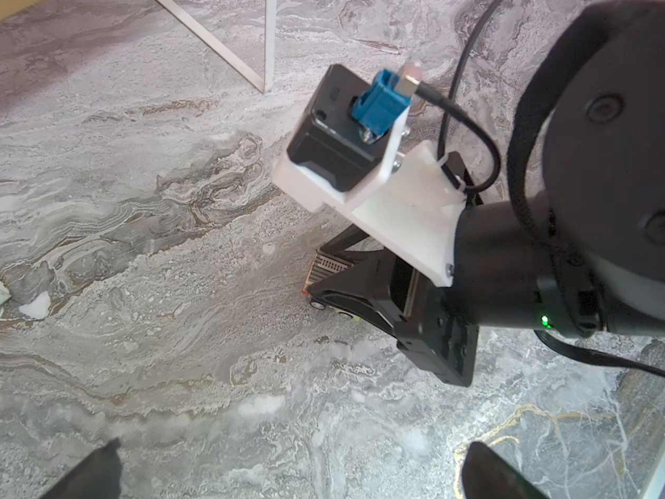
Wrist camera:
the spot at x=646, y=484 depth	0.280 m.
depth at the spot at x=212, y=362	0.249 m.
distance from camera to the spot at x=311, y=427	0.247 m.
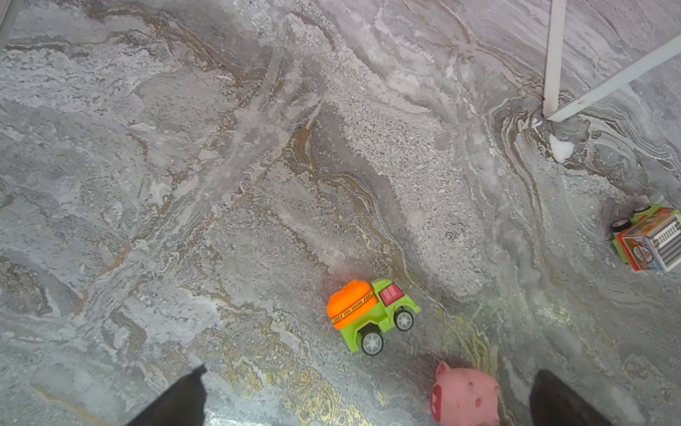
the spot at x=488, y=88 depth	0.243 m.
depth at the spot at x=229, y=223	0.223 m.
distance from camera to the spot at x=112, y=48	0.227 m.
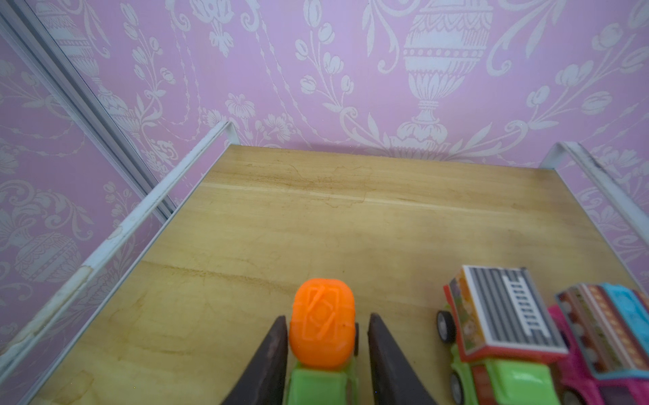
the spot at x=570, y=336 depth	0.094 m.
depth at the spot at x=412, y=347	0.108 m.
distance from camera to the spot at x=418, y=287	0.127 m.
